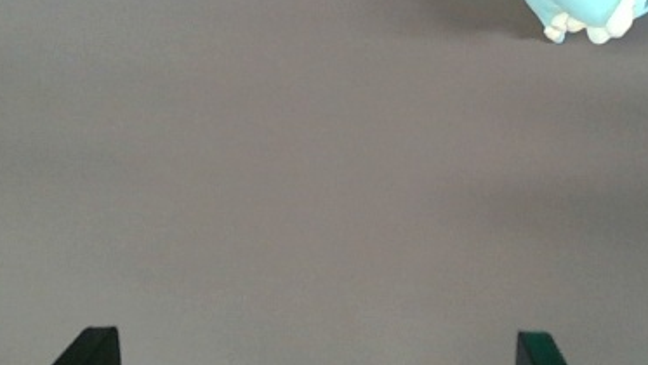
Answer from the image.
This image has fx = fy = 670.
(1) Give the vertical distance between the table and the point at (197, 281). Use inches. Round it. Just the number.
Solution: 0
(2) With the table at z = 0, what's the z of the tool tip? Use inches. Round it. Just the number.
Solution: 17
